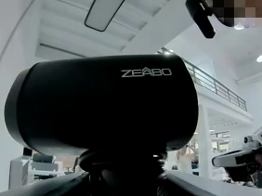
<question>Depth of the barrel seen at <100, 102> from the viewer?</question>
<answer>Approximately 9.0 centimetres.</answer>
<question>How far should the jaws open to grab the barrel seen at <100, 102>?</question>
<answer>Roughly 6.6 centimetres.</answer>
